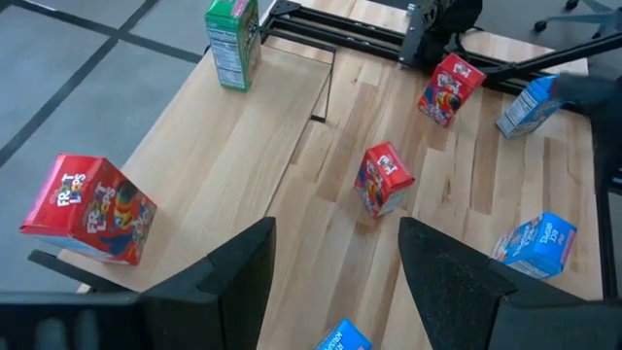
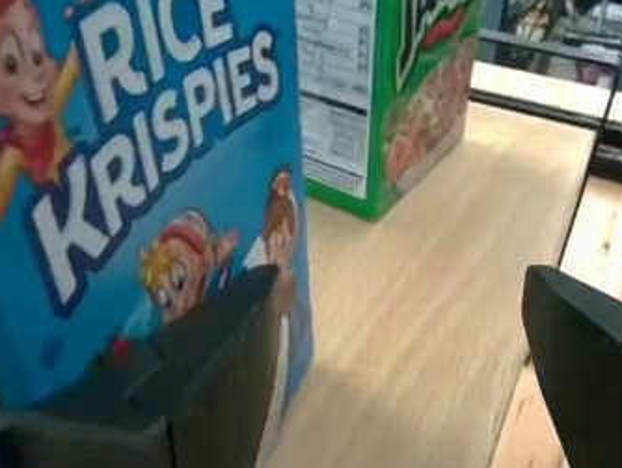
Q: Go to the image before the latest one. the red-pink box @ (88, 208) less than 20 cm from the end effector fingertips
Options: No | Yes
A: No
